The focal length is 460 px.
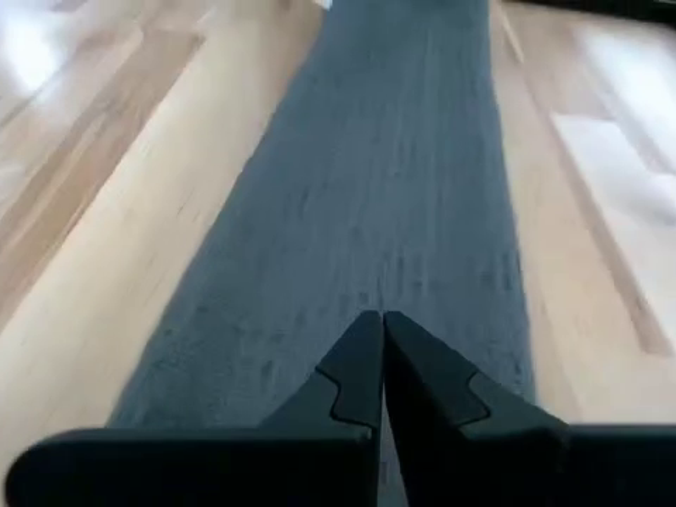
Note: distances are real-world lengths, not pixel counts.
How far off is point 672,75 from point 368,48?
0.243 meters

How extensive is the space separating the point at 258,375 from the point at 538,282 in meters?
0.111

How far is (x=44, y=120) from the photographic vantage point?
0.683ft

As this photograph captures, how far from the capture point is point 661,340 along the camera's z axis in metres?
0.161

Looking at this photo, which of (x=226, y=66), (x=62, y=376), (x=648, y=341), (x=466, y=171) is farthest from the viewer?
(x=226, y=66)

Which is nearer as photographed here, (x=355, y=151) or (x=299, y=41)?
(x=355, y=151)

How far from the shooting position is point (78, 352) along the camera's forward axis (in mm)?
131

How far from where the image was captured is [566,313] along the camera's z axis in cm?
16.4

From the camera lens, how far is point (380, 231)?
0.588ft

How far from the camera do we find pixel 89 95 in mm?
228

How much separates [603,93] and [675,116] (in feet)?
0.153

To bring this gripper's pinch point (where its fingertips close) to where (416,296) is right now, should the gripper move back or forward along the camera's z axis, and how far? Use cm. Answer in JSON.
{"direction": "forward", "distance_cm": 4.9}

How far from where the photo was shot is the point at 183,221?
174mm

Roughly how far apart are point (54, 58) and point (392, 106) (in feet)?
0.617

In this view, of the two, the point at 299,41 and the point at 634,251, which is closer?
the point at 634,251

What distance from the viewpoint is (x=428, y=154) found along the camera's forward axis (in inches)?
8.75

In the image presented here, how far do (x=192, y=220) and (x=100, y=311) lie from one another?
0.049 meters

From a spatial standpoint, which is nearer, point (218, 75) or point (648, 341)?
point (648, 341)

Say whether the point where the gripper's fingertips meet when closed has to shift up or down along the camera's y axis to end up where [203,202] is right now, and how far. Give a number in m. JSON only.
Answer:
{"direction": "up", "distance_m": 0.039}

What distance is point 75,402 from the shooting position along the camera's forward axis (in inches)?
4.78

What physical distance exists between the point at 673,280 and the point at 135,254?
0.687 ft

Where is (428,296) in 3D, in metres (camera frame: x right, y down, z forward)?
(0.032, 0.015, 0.159)

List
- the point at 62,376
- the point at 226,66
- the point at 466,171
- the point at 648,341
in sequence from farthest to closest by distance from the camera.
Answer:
the point at 226,66
the point at 466,171
the point at 648,341
the point at 62,376

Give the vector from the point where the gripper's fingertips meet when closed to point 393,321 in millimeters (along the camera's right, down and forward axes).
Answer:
(0, -5, -14)

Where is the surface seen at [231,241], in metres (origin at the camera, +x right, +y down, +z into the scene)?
(-0.039, -0.004, 0.166)

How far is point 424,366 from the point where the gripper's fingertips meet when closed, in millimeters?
34

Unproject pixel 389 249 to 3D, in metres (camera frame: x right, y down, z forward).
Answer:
(0.019, -0.001, 0.173)
